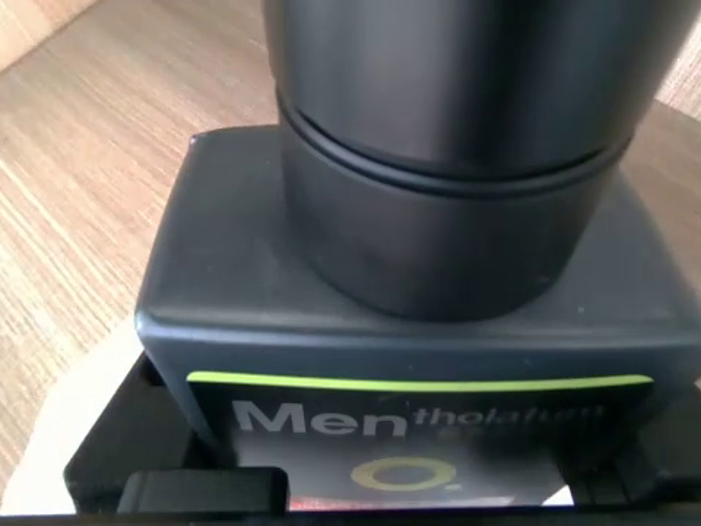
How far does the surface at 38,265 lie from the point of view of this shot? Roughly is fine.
roughly 33 centimetres

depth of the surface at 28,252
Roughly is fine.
roughly 33 centimetres

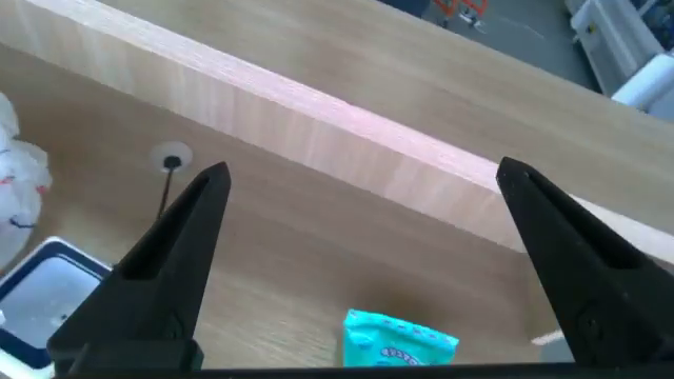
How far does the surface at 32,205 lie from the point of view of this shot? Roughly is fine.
roughly 39 centimetres

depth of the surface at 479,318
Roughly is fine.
roughly 52 centimetres

